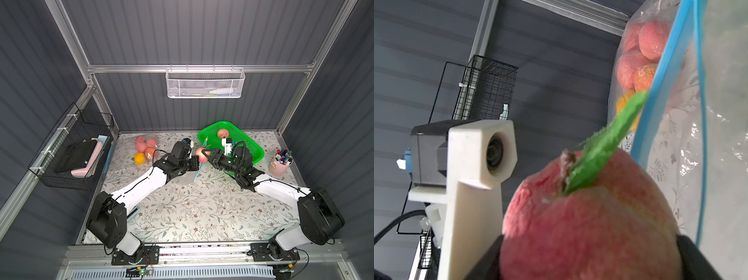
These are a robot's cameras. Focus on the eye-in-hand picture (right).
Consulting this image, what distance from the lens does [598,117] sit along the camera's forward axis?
0.752 metres

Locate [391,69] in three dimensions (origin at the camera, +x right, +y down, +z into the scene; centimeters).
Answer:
(-37.8, -15.4, 63.7)

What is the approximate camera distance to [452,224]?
0.138 m

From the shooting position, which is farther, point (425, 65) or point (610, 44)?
point (610, 44)

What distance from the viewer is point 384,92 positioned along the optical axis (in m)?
0.637

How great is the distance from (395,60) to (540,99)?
0.337m

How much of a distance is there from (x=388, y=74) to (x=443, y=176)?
0.618m

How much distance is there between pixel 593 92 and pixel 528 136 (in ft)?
0.705

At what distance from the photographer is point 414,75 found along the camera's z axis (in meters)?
0.647

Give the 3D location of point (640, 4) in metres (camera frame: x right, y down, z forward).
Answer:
(0.211, -0.337, 0.640)

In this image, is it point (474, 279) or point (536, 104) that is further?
point (536, 104)

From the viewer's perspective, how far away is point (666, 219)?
0.083 meters

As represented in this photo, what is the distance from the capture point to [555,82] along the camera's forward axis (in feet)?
2.372

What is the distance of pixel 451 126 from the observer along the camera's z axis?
13.7cm

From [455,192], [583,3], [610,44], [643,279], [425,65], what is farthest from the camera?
[610,44]

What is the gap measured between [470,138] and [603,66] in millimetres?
677

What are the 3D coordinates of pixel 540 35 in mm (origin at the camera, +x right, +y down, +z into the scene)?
(-54, -269, 708)

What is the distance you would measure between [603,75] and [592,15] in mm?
164

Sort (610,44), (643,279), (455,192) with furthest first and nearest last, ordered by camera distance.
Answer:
(610,44) → (455,192) → (643,279)

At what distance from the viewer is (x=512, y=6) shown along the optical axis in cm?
68.9

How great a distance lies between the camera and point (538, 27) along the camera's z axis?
0.706 m

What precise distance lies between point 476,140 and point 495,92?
576 mm

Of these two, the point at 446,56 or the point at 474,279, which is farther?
the point at 446,56
